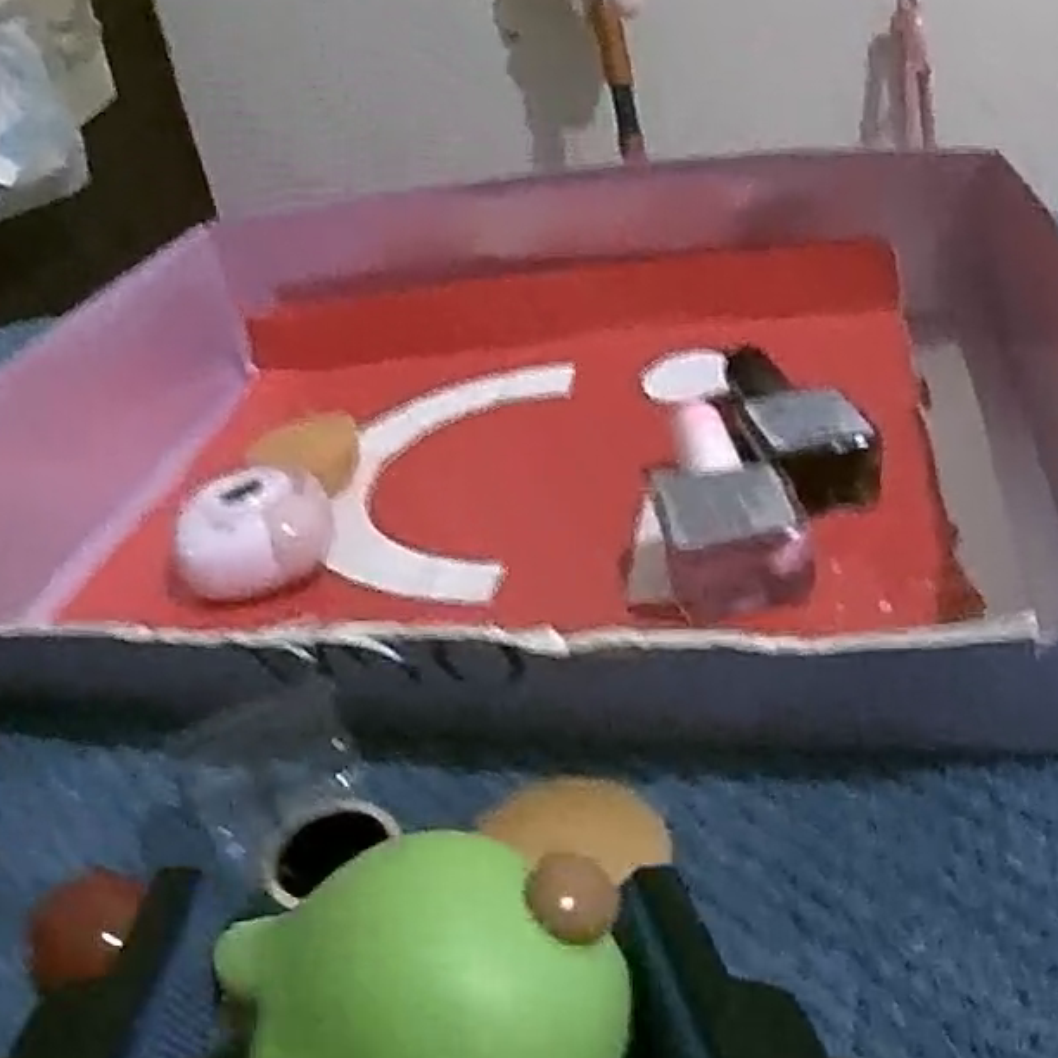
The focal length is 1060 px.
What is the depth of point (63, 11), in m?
1.154
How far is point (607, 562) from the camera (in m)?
0.276
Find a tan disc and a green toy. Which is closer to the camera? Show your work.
Tan disc: at (586, 816), depth ≈ 18.7 cm
Green toy: at (443, 1005), depth ≈ 9.4 cm
Compare the depths: 9.4 < 18.7
Answer: green toy
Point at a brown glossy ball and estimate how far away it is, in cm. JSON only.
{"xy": [78, 925], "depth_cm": 14.7}
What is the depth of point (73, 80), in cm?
121.7
